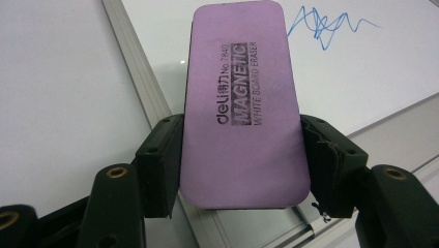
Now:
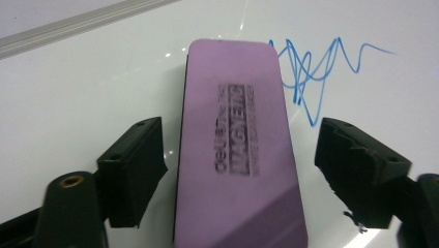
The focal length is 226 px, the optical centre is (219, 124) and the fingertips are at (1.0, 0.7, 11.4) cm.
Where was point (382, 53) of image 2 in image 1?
[373, 26]
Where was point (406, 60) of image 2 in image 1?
[388, 32]
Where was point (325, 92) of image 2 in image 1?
[333, 37]
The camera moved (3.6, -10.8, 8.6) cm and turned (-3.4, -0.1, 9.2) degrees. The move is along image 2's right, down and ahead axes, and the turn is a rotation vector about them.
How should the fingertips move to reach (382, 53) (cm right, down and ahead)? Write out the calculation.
In image 1: (373, 26)
Lens distortion: small
Corrected for the turn = (373, 26) rotated by (3.4, 0.1, -9.2) degrees = (359, -15)
Disparity in y = -15 - 53 = -68 px
Pixels from centre = -15 - 124 = -139 px
Depth = (focal length × move down - pixels from centre × move ahead) / disparity = (226 × (-10.8) - (-139) × 8.6) / (-68) = (-2440.8 - (-1195.4)) / (-68) = -1245.4 / (-68) = 18.3 cm
Right of the camera ≈ 13.4 cm
Down from the camera ≈ -5.8 cm
From the fingertips = (right, down, depth) - fingertips = (13.4, -5.8, 18.3) - (1.0, 0.7, 11.4) = (12.4, -6.5, 6.9) cm
Between the fingers? no
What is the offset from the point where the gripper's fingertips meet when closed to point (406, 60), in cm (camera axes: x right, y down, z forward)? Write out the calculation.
In image 1: (388, 32)
Lens distortion: small
Corrected for the turn = (388, 32) rotated by (3.4, 0.1, -9.2) degrees = (375, -11)
Disparity in y = -11 - 60 = -71 px
Pixels from centre = -11 - 124 = -135 px
Depth = (focal length × move down - pixels from centre × move ahead) / disparity = (226 × (-10.8) - (-135) × 8.6) / (-71) = (-2440.8 - (-1161)) / (-71) = -1279.8 / (-71) = 18.0 cm
Right of the camera ≈ 15.1 cm
Down from the camera ≈ -5.2 cm
From the fingertips = (right, down, depth) - fingertips = (15.1, -5.2, 18.0) - (1.0, 0.7, 11.4) = (14.1, -5.9, 6.6) cm
Between the fingers? no
